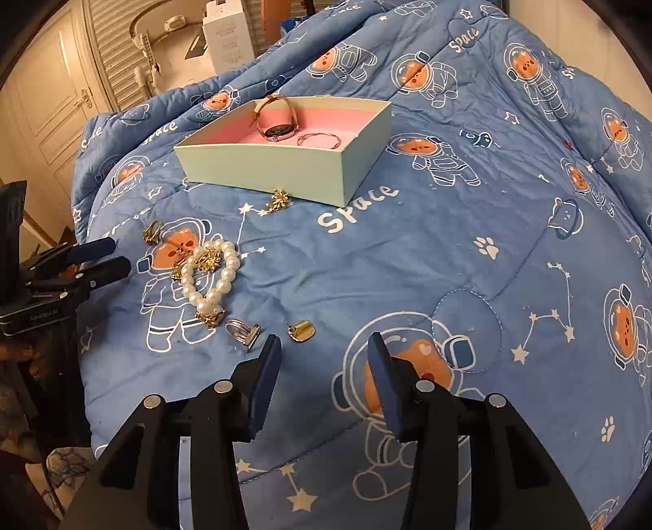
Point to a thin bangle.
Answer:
(318, 140)

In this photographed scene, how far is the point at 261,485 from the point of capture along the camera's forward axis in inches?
3.40

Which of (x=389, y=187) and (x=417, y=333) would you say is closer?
(x=417, y=333)

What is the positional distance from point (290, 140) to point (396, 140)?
0.13m

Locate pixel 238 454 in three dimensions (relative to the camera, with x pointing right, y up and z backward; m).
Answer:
(-0.043, -0.089, -0.095)

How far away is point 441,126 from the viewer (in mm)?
275

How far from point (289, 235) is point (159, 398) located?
0.14m

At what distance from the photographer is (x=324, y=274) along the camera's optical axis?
15.6 cm

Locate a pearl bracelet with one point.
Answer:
[210,277]

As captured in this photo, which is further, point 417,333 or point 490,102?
point 490,102

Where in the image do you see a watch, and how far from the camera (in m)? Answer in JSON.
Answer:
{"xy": [277, 122], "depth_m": 0.303}

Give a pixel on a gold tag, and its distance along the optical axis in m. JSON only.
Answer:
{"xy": [302, 330], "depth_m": 0.137}

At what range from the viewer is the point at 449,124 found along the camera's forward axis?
0.918 feet

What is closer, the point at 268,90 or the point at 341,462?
the point at 341,462

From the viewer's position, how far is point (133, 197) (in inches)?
9.43

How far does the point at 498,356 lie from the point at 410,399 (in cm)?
8.7

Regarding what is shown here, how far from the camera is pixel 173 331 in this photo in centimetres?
13.7

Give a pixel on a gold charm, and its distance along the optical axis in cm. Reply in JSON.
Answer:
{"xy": [278, 200], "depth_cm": 20.0}

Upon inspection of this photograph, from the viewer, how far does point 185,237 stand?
189 mm

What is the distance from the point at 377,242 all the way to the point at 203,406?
0.462 feet

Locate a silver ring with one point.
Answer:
(243, 329)

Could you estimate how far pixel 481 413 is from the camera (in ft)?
0.20

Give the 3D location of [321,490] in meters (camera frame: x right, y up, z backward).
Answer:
(-0.002, -0.101, -0.085)
